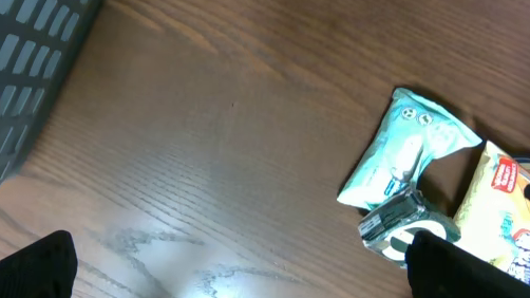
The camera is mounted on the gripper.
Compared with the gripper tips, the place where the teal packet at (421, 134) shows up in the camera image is higher.
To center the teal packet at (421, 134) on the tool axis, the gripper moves 16.8 cm right and 6.8 cm down.
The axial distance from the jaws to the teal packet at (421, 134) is 20.7 cm.
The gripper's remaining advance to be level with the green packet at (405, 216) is 15.9 cm.
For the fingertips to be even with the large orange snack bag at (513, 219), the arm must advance 16.5 cm.
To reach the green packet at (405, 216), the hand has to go right.
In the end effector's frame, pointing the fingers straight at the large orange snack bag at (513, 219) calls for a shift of 24.5 cm right and 13.0 cm down.
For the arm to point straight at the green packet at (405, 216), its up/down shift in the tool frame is 12.2 cm down.
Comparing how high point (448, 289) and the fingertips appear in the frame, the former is lower.
